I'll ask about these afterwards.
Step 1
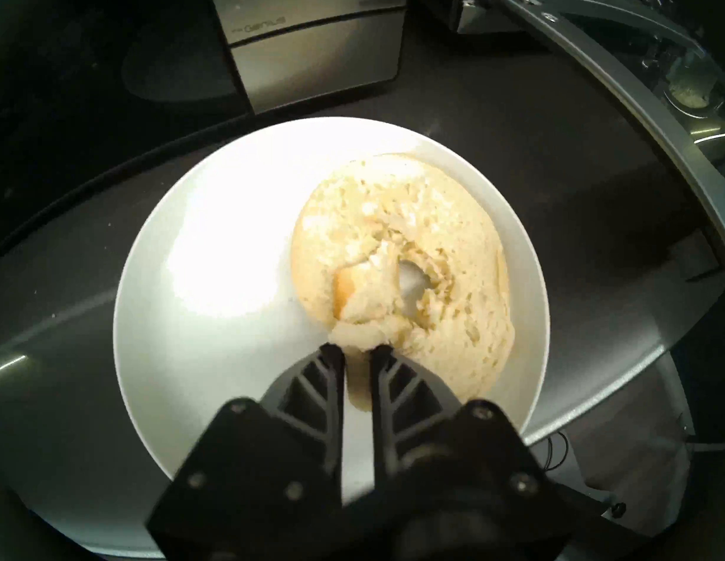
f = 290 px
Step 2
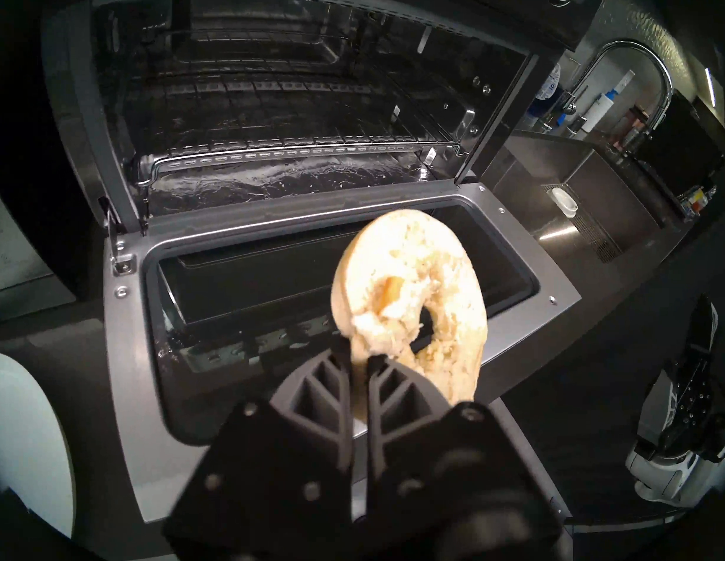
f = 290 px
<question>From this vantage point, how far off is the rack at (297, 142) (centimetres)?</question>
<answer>Estimated at 28.8 centimetres.</answer>
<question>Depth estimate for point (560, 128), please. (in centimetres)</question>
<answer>83.7 centimetres.</answer>
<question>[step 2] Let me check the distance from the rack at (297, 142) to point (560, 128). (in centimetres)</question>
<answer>It comes to 97.6 centimetres.</answer>
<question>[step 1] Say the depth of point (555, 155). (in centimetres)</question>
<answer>Close to 15.9 centimetres.</answer>
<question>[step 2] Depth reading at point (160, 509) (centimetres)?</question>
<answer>Approximately 11.0 centimetres.</answer>
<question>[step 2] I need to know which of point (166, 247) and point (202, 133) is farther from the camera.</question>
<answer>point (202, 133)</answer>
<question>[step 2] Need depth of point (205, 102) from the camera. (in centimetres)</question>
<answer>Its depth is about 31.1 centimetres.</answer>
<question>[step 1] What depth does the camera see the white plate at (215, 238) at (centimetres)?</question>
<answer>Estimated at 13.2 centimetres.</answer>
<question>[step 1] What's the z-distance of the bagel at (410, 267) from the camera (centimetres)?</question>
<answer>Depth: 13.5 centimetres.</answer>
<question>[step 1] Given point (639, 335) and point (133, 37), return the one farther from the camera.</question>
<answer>point (639, 335)</answer>
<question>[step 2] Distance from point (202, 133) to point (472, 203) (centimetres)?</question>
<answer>Estimated: 31.6 centimetres.</answer>
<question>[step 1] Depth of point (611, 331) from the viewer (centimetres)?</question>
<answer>13.0 centimetres.</answer>
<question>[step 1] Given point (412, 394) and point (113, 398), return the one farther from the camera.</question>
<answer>My answer is point (113, 398).</answer>
